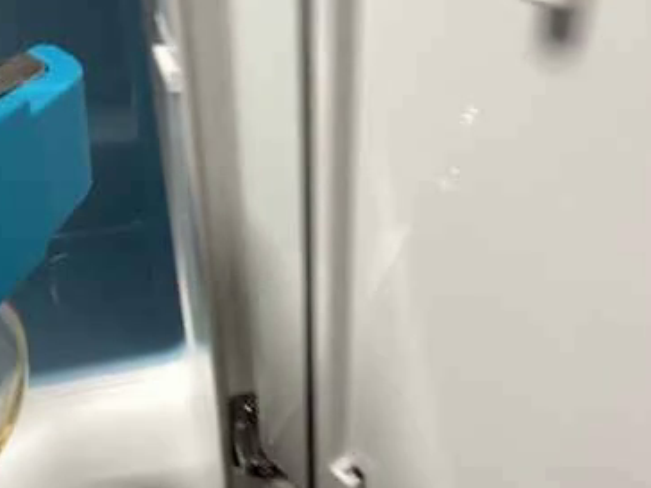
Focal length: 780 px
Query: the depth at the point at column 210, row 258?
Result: Around 236 millimetres.
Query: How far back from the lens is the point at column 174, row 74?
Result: Around 214 millimetres.
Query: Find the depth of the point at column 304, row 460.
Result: Around 240 millimetres.
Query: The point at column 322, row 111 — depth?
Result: Around 176 millimetres.
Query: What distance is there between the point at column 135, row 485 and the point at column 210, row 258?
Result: Around 111 millimetres.
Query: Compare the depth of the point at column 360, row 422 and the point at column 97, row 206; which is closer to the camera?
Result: The point at column 360, row 422.
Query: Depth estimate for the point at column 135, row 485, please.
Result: Around 294 millimetres.
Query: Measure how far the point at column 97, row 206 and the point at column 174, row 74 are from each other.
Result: Around 235 millimetres.
